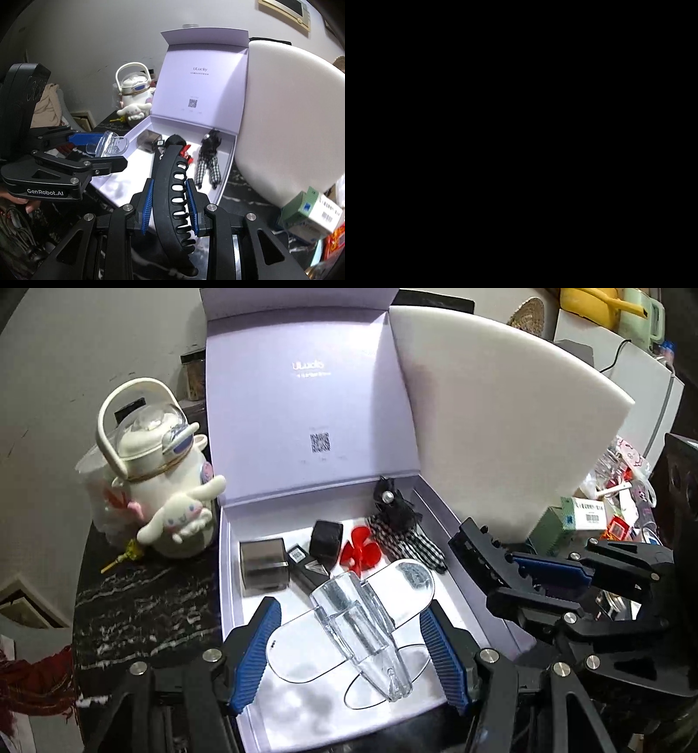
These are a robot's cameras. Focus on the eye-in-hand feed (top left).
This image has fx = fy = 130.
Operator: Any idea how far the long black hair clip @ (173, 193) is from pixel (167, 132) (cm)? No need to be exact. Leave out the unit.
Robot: 25
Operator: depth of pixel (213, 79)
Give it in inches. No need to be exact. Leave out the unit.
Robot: 10
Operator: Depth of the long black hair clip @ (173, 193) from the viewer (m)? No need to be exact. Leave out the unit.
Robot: 0.11
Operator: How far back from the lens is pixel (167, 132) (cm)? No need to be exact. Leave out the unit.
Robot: 34
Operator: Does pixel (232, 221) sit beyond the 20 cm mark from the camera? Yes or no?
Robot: no
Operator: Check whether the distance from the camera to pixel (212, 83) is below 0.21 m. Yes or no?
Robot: no
